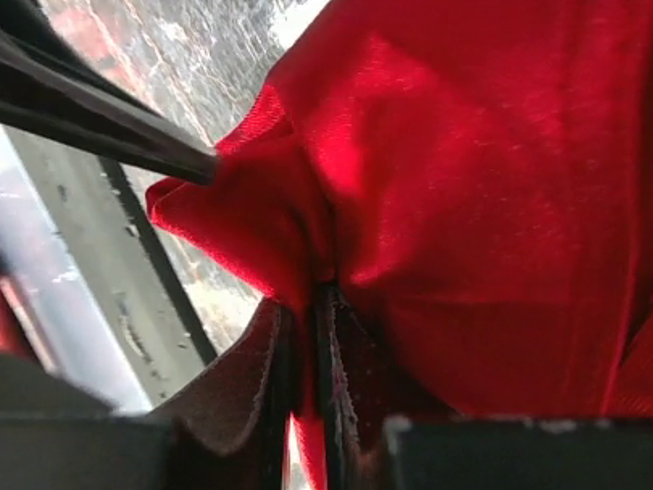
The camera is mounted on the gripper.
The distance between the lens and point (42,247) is 400 mm.
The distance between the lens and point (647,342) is 89 mm.
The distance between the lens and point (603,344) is 94 mm.
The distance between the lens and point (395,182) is 108 mm.
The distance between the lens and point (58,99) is 86 mm.
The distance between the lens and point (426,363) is 121 mm.
